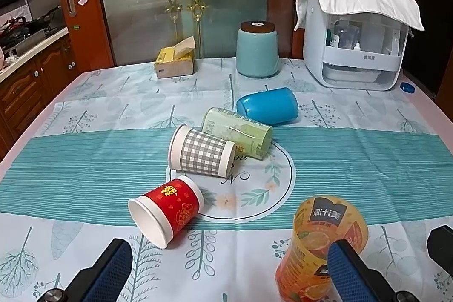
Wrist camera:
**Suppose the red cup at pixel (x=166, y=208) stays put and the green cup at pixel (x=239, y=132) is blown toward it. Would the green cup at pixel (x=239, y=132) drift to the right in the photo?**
no

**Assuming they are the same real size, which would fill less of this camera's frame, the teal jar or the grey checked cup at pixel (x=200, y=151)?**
the teal jar

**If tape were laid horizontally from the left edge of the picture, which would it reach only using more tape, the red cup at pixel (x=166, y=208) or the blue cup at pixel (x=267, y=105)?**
the blue cup

